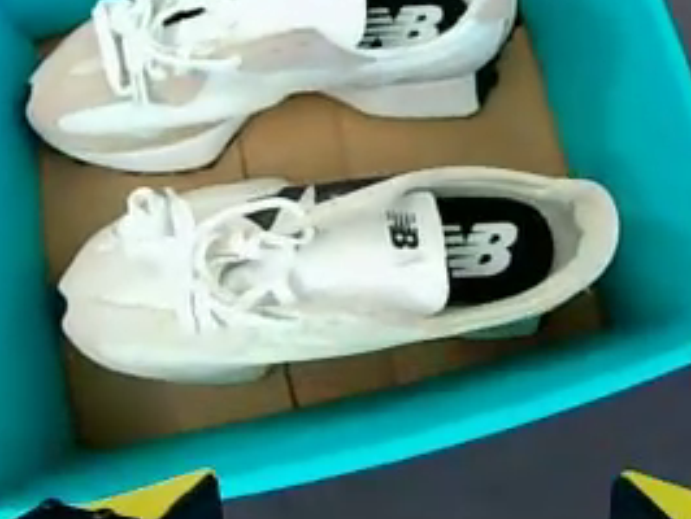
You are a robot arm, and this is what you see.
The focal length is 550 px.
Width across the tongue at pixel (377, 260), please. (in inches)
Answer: roughly 1.6in
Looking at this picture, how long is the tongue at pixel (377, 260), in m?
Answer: Maybe 0.063m.
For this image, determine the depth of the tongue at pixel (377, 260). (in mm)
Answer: I'd say 230mm.
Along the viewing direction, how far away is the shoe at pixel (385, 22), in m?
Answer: 0.296m.
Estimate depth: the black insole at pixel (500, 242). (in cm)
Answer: The camera is 30.0cm from the black insole at pixel (500, 242).
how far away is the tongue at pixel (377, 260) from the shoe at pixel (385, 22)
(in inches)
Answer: I'd say 6.3in.
